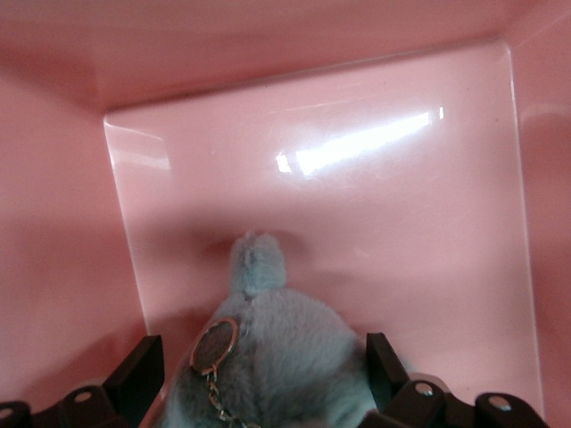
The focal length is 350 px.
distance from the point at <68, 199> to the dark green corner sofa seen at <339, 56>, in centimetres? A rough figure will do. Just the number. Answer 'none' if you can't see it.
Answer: none
Compute the norm of the vector from the point at <471, 65> to the grey plush keychain toy seen at <267, 358>. (Unit: centimetres) A rough figure will do. Just the number. Answer 'none' if you can't see it.
Answer: 17
